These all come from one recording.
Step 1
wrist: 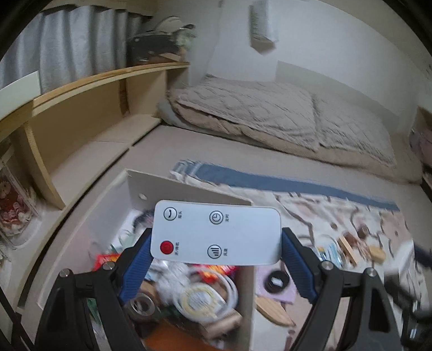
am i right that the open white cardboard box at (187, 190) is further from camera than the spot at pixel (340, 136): No
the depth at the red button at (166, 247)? 9.7 cm
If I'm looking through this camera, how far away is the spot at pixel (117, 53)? 65.0 cm
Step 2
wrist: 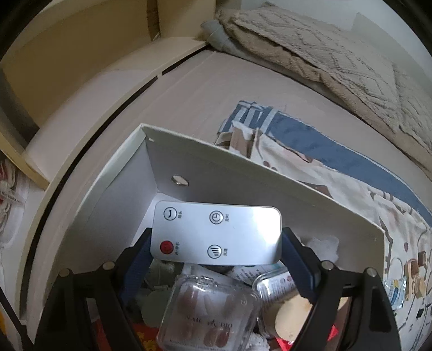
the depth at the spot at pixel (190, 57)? 45.1 cm
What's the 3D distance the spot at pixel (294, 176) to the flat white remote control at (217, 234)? 17.8 cm
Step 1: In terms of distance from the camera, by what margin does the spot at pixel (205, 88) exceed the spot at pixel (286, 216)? 35.5 cm
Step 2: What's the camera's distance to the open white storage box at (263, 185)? 13.6 cm
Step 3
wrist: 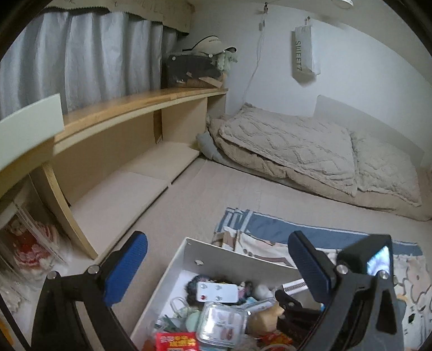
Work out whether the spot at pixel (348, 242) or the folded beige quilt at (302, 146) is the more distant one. The folded beige quilt at (302, 146)
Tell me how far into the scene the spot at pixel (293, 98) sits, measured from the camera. 89.0 cm
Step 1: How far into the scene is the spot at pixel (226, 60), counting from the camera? 91.3 cm
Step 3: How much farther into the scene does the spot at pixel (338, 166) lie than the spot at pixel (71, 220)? 41.9 cm
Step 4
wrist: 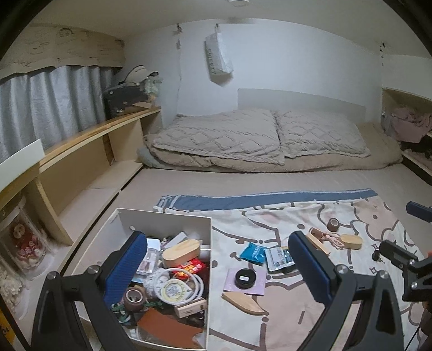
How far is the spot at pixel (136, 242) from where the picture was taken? 9.1 cm
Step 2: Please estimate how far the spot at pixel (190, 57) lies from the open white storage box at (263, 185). 51.1 cm
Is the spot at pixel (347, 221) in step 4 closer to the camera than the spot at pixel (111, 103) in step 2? No
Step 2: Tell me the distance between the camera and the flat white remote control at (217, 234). 10.1 cm
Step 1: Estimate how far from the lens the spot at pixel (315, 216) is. 41.8 cm
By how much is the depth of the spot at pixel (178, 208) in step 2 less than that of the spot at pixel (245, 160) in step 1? 53.3 cm
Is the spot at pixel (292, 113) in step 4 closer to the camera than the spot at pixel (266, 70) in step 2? No
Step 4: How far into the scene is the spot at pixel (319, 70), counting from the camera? 94.3 cm
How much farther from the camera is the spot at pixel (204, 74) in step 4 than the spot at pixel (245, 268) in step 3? 76.4 cm
